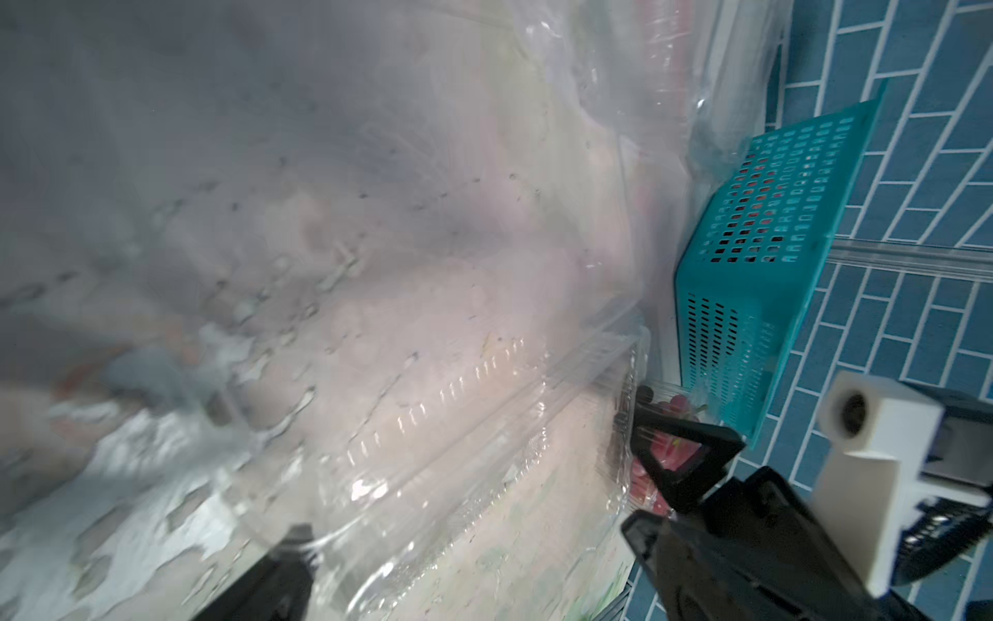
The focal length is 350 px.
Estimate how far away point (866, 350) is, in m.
0.61
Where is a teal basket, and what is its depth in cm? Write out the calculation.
Location: (760, 244)
Edges: (700, 222), (821, 270)
Span in the image = √((821 − 700)² + (270 − 222)²) = 130 px
True span ≈ 11.9 cm
Depth = focal length × true span ÷ span in the image = 350 × 11.9 ÷ 130 = 32.0 cm
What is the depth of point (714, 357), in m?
0.41
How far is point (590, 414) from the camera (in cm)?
29.9
